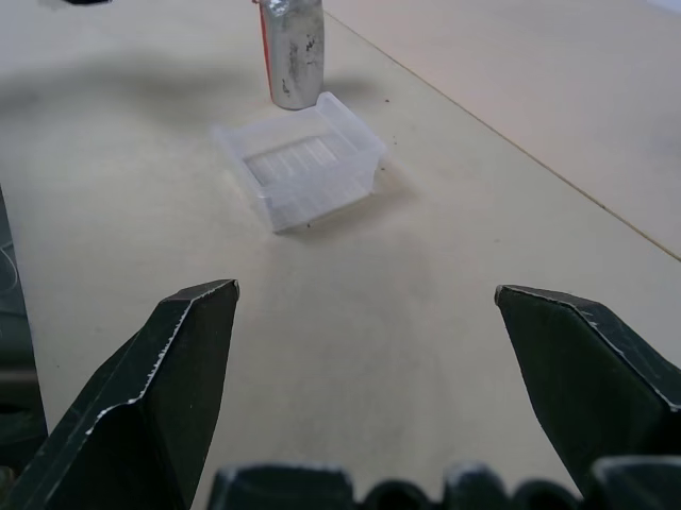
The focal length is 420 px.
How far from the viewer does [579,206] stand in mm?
313

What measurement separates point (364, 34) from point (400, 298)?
349 millimetres

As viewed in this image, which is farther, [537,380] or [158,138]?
[158,138]

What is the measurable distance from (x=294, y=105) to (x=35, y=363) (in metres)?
0.285

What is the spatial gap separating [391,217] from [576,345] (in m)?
0.240

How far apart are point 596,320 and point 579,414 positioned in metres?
0.017

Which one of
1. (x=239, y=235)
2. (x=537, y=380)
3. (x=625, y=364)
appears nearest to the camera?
(x=625, y=364)

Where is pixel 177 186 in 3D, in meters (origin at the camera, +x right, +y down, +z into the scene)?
(-0.123, -0.053, 0.328)

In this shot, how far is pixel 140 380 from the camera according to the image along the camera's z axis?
0.059 metres

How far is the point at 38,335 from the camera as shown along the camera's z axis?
9.99 inches

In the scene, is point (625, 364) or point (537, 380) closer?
point (625, 364)

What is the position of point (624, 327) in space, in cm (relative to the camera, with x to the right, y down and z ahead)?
(4.8, 1.2, 6.9)

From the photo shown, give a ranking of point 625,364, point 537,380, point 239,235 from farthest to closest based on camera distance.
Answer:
point 239,235 → point 537,380 → point 625,364

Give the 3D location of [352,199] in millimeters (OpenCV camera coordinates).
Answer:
(13, -42, 317)

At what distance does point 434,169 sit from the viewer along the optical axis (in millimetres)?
340

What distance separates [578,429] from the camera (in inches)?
2.88

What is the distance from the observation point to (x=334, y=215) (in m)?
0.308

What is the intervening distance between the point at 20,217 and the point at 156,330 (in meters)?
0.321

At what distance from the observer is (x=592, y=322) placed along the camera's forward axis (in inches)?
2.75

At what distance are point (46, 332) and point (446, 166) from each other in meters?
0.305

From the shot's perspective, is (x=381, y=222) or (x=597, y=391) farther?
(x=381, y=222)

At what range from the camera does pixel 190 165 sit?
34.3cm

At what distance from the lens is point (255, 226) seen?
0.303 meters
